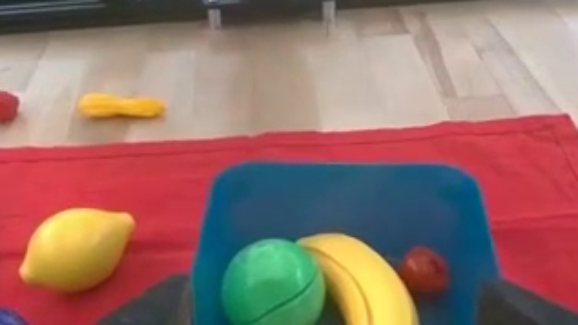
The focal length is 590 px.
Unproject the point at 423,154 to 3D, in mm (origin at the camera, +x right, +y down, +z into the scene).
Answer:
(90, -5, 398)

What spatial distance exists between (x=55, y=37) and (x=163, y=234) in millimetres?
297

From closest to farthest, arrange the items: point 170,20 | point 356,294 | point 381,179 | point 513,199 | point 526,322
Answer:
point 526,322 → point 356,294 → point 381,179 → point 513,199 → point 170,20

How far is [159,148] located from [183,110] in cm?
5.1

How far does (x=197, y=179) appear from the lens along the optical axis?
38.6 centimetres

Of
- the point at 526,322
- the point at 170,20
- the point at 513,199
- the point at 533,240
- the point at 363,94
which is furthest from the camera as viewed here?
the point at 170,20

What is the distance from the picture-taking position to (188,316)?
0.313 ft

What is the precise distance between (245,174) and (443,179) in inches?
3.83

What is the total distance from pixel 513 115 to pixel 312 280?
0.791 feet

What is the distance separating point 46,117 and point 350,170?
272 millimetres

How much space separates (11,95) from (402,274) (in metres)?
0.327

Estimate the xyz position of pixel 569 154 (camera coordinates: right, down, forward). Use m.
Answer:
(0.184, -0.005, 0.388)

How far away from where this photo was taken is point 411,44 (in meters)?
0.520

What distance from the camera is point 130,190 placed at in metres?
0.380

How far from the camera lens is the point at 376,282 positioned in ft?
0.894

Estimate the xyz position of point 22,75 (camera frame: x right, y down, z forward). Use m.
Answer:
(-0.226, -0.073, 0.504)

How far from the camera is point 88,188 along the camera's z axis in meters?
0.383

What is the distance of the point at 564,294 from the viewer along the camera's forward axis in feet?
0.993

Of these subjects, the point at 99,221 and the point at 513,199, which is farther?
the point at 513,199

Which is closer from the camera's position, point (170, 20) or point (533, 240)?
point (533, 240)

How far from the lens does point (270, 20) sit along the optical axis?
0.566 meters

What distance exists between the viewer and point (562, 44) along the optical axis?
20.01 inches

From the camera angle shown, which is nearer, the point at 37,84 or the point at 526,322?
the point at 526,322
